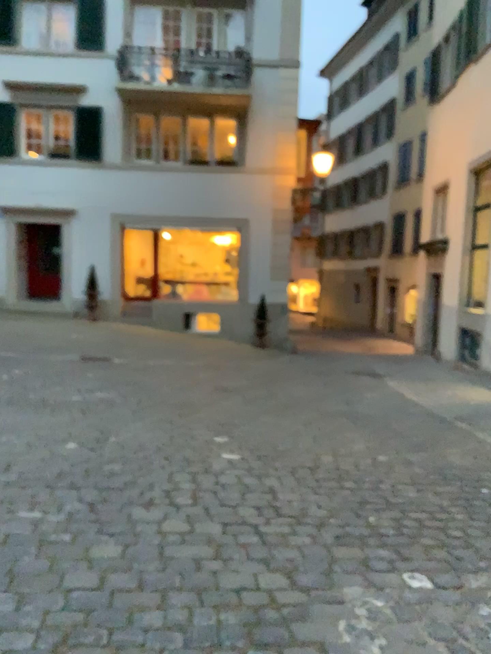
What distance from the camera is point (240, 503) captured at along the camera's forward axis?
11.0 ft

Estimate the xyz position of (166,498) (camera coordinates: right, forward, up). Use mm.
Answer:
(-471, 3309, -1075)

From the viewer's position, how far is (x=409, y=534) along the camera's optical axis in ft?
10.2

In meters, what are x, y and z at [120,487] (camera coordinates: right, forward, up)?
(-0.77, 3.40, -1.04)

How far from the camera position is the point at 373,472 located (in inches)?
166

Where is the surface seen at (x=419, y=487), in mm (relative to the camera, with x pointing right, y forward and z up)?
(1257, 3949, -1210)

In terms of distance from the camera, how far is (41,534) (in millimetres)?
2697

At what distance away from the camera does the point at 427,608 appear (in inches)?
93.6

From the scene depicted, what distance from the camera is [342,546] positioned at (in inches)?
113

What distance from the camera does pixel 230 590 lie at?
7.68ft

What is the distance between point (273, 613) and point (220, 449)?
2253 millimetres

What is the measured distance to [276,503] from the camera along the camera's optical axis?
11.1 ft

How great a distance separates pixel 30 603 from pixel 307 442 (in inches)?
121

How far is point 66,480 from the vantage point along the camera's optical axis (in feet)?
11.3

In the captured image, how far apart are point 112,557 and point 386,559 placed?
1.35 metres
